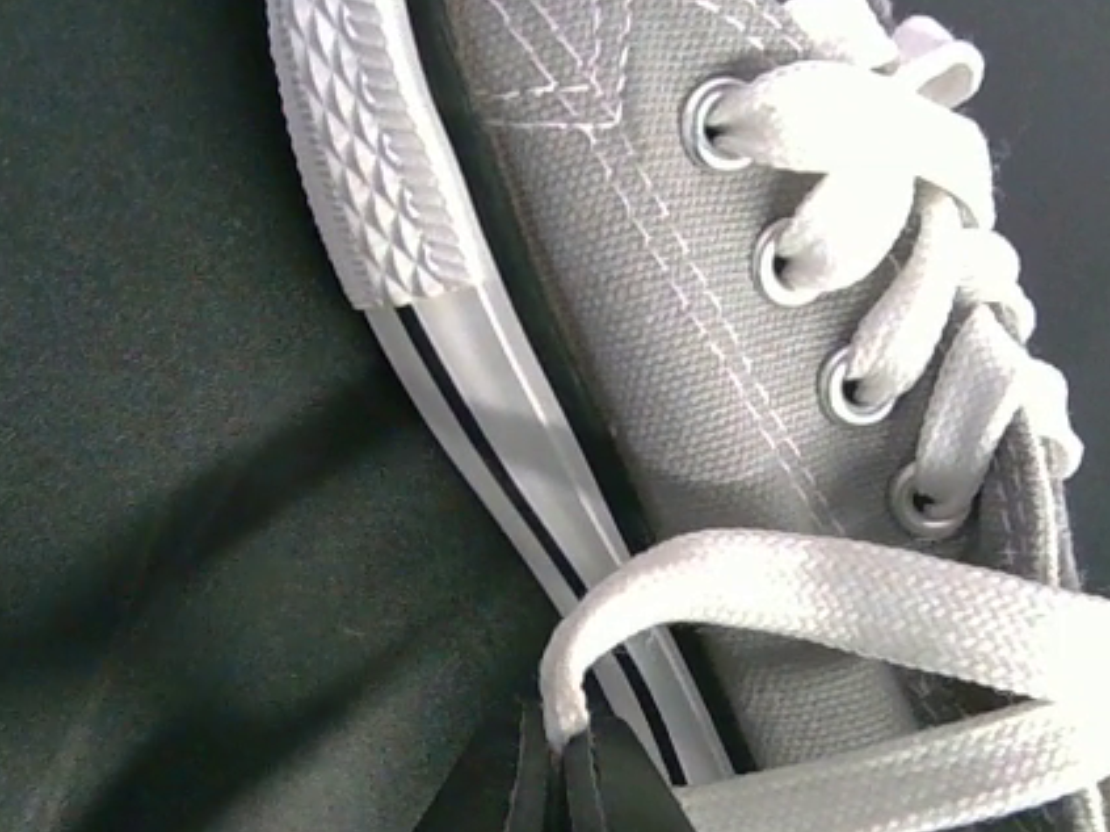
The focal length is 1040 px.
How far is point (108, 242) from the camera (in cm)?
10.6
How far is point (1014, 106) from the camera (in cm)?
26.1
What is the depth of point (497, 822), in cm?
7.2
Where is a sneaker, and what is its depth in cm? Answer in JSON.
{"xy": [652, 185], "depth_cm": 10.1}
